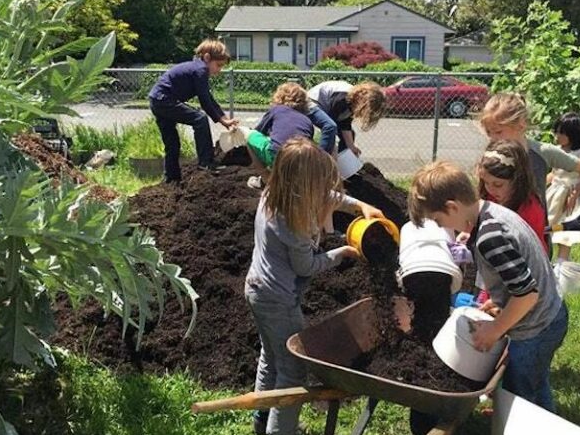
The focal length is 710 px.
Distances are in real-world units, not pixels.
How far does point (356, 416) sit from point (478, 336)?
3.45 ft

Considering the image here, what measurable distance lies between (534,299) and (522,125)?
127cm

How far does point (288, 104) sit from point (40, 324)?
2.78m

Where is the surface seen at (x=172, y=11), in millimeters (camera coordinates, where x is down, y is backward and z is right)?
(-9805, -33852, -5589)

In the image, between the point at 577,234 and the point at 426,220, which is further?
the point at 577,234

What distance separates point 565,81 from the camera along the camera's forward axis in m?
7.28

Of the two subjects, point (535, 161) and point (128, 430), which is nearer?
point (128, 430)

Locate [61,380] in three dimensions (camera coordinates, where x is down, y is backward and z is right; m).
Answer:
(0.79, -3.54, -1.11)

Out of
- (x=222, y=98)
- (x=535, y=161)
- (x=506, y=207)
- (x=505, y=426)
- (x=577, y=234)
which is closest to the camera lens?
(x=505, y=426)

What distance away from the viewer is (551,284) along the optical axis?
115 inches

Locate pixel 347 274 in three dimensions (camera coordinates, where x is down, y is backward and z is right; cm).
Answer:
(35, -441, 36)

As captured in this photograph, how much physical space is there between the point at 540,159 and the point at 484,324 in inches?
60.2

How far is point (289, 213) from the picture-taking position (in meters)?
2.98

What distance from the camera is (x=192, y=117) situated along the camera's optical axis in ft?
22.4

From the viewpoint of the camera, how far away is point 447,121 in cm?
1904

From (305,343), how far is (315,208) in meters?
0.57

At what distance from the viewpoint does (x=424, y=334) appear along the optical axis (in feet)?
10.2

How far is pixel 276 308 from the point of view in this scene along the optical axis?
312 centimetres

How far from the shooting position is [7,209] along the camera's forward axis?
6.83 ft

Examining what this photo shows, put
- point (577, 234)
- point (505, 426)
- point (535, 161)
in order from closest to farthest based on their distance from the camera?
point (505, 426), point (535, 161), point (577, 234)

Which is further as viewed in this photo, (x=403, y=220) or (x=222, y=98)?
(x=222, y=98)

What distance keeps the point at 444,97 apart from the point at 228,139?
41.8ft

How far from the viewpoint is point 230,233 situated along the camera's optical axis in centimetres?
478
